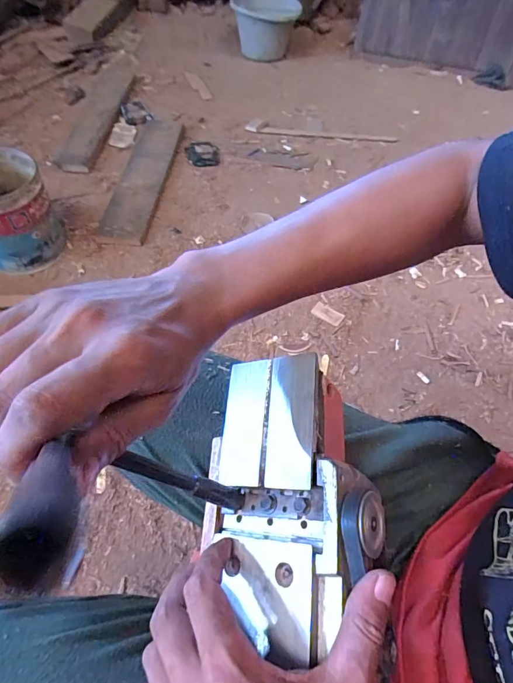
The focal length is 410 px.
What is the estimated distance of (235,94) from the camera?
1528 mm

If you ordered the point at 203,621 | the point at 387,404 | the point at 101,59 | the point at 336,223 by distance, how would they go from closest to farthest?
the point at 203,621 → the point at 336,223 → the point at 387,404 → the point at 101,59

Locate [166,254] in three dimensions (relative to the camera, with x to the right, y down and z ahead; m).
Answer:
(-0.219, -0.211, 1.000)

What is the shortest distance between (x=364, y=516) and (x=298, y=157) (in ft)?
4.03

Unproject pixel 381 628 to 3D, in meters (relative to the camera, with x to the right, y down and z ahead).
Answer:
(0.063, 0.144, 0.207)

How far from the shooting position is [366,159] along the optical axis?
1339mm

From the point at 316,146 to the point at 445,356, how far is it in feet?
2.83

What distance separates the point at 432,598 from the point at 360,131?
1465 mm

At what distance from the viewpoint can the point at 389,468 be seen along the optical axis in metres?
0.34

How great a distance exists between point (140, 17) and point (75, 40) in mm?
331

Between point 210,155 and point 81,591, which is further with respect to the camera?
point 210,155

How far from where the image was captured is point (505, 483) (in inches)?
13.82

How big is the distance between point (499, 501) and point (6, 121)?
1.66 m

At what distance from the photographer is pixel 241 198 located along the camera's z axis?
1.13m

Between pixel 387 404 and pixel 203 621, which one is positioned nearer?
pixel 203 621

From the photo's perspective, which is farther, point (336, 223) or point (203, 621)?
point (336, 223)

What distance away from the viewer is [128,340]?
166mm

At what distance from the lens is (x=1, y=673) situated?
26.1cm

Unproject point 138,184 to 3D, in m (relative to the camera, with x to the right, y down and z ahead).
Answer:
(-0.322, -0.429, 1.128)

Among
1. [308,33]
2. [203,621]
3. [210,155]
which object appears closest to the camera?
[203,621]

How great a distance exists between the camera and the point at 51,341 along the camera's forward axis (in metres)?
0.17

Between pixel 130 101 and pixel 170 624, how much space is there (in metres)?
1.62

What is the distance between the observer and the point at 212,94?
1.54m
